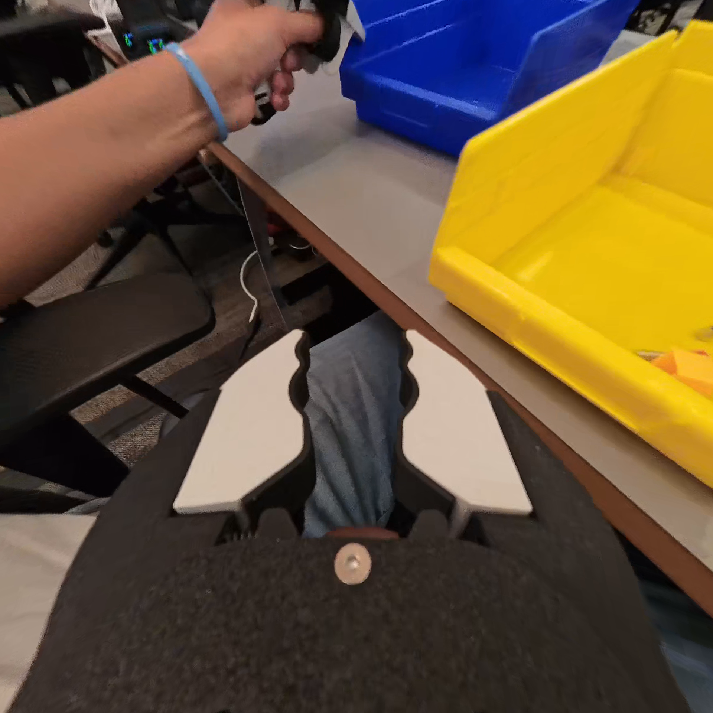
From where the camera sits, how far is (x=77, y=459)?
278mm

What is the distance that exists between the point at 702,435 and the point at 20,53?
3.524ft

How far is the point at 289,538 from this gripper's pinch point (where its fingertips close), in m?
0.099

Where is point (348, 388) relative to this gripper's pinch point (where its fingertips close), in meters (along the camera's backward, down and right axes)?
(-0.170, 0.043, -0.007)

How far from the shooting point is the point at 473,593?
0.046 meters

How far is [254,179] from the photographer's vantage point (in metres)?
0.342

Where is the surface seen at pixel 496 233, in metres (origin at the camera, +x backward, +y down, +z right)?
(-0.214, -0.088, 0.100)

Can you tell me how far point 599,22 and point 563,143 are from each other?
0.219 meters

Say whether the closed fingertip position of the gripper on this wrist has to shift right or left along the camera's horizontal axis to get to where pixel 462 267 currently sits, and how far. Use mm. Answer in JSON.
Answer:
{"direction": "right", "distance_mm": 63}

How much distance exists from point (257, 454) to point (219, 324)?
44.60 inches

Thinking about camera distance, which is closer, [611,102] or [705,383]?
[705,383]

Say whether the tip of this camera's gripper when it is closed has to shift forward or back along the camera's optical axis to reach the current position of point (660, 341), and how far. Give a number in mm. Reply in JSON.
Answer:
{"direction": "forward", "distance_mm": 59}

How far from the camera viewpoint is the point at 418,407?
0.086m

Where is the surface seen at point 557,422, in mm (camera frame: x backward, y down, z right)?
(-177, 39, 119)

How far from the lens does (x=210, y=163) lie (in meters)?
1.186

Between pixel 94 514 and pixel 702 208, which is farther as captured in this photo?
pixel 702 208

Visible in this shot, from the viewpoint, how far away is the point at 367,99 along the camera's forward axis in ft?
1.141

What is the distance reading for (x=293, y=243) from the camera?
1209 millimetres

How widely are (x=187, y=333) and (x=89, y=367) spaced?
0.195 feet

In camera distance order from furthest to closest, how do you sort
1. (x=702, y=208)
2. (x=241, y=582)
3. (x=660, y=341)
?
1. (x=702, y=208)
2. (x=660, y=341)
3. (x=241, y=582)

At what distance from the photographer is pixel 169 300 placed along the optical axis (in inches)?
8.50

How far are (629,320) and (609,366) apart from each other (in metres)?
0.109

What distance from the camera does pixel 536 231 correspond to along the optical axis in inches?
10.26

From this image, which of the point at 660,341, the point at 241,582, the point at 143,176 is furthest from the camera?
the point at 143,176

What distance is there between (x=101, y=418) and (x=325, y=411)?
0.990m

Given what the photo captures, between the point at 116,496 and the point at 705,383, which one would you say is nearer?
the point at 116,496

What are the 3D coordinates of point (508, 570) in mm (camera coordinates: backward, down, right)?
(-48, 35, 25)
